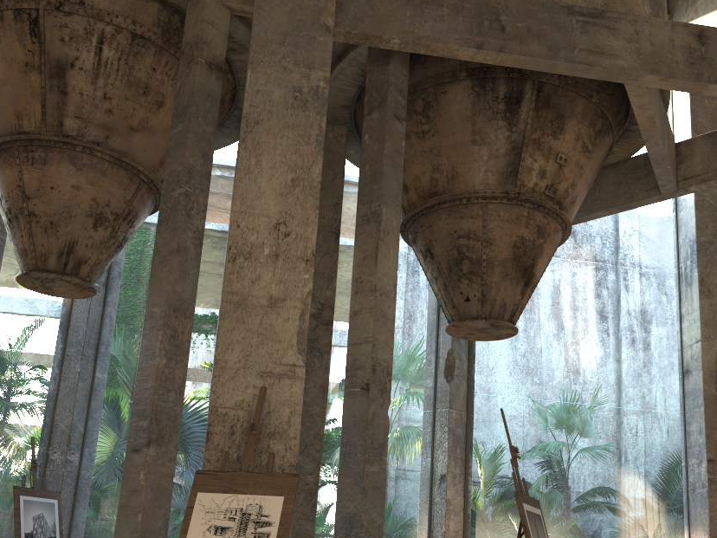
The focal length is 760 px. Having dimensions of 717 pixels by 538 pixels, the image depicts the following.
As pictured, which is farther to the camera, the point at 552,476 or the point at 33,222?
the point at 552,476

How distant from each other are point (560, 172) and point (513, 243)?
918 mm

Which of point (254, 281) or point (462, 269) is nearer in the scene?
point (254, 281)

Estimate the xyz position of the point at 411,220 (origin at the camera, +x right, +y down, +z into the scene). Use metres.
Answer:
(0.61, -0.55, 8.90)

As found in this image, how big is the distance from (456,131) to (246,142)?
3.26 metres

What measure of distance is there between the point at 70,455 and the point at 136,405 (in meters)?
4.16

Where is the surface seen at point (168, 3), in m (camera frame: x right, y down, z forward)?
(-1.92, -2.66, 8.03)

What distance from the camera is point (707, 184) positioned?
31.0 feet

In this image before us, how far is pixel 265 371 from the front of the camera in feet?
16.9

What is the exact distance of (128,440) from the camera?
6.39 metres

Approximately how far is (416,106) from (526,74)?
1.17 metres

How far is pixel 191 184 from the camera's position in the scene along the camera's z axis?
281 inches

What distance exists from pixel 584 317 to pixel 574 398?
6.81 metres

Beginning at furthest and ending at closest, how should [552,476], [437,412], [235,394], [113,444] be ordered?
[552,476]
[113,444]
[437,412]
[235,394]

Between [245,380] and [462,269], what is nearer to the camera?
[245,380]

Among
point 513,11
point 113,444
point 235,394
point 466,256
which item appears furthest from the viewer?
point 113,444

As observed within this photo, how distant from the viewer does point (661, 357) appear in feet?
174

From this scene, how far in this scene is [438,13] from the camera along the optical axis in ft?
24.4

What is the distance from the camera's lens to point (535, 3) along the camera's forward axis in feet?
25.1

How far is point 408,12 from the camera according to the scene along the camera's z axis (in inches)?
291

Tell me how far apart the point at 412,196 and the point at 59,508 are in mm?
5312

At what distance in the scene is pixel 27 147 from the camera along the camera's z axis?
25.5 ft

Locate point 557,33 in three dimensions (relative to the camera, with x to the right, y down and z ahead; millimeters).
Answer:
(1880, -2208, 7573)
